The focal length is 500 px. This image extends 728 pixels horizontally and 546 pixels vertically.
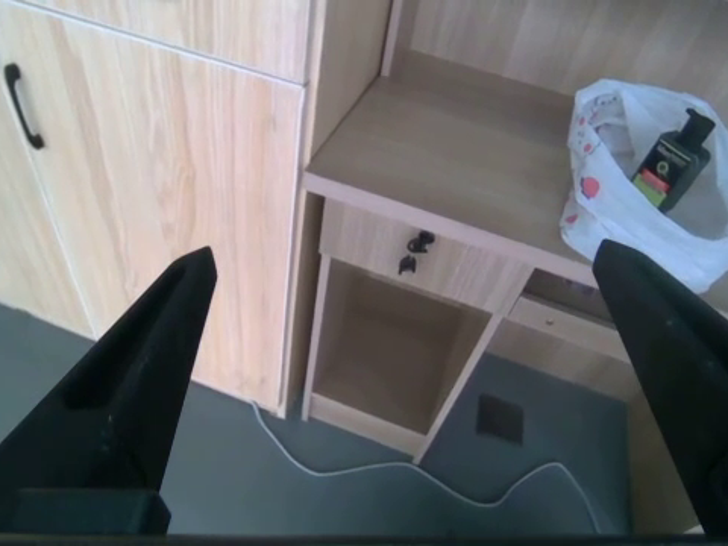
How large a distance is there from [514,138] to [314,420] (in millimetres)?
644

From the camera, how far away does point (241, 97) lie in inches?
20.79

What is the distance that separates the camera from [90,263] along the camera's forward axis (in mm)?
794

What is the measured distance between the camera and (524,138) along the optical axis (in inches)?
27.63

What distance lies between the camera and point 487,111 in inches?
28.88

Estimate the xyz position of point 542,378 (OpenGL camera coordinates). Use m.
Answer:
(0.403, -0.241, -1.146)

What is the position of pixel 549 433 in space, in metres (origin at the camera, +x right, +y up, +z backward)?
(0.390, -0.339, -1.060)

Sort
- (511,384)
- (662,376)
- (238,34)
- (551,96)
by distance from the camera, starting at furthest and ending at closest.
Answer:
(511,384) > (551,96) > (238,34) > (662,376)

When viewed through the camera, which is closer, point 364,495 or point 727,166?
point 727,166

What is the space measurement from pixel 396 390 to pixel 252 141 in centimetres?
57.7

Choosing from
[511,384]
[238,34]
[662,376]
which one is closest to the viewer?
[662,376]

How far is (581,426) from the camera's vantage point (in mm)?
1080

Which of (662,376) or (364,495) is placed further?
(364,495)

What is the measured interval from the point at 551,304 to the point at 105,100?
1.902 ft

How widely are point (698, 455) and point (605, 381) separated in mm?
1156

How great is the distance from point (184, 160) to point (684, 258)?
554 millimetres

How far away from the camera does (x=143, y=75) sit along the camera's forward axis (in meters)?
0.54

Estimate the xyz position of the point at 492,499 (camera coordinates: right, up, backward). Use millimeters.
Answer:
(242, -433, -952)

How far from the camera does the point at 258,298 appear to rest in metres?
0.73

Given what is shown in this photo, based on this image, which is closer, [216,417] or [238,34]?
[238,34]

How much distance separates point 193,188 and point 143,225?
125 millimetres

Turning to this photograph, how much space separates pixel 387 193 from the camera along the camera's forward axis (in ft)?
1.86

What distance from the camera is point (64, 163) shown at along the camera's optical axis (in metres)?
0.66
